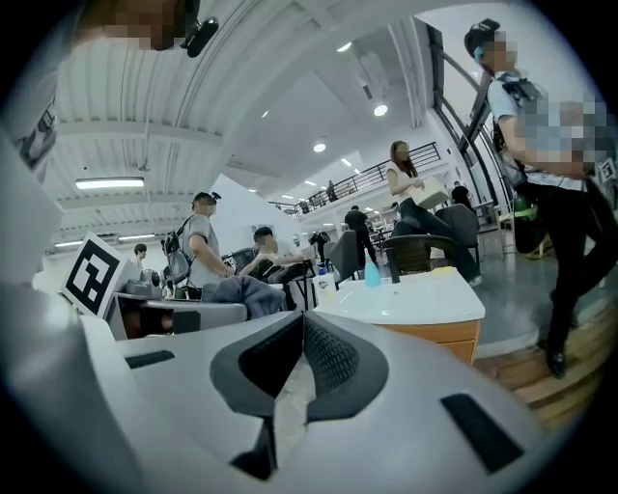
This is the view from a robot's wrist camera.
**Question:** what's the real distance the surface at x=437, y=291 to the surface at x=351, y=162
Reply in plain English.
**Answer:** The vector from the surface at x=437, y=291 to the surface at x=351, y=162 has a length of 6.49 m.

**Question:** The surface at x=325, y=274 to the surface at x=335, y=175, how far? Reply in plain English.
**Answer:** Taking depth into account, the surface at x=325, y=274 and the surface at x=335, y=175 are 6.56 m apart.

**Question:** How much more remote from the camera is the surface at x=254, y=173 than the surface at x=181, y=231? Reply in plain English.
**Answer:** The camera's distance to the surface at x=254, y=173 is greater than its distance to the surface at x=181, y=231 by 4.55 m.

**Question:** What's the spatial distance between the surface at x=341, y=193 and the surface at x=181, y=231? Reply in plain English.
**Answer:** The distance from the surface at x=341, y=193 to the surface at x=181, y=231 is 6.21 m.

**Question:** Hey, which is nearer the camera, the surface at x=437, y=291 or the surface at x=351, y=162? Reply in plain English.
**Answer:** Weighing the surface at x=437, y=291 against the surface at x=351, y=162 for camera distance, the nearer is the surface at x=437, y=291.

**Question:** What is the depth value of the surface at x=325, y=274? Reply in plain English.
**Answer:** From the lens, the surface at x=325, y=274 is about 0.62 m away.

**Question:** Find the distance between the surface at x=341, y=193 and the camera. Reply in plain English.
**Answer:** As far as I can tell, the surface at x=341, y=193 is 6.21 m from the camera.

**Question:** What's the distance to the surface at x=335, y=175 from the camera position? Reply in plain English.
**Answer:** Relative to the camera, the surface at x=335, y=175 sits at a depth of 6.20 m.

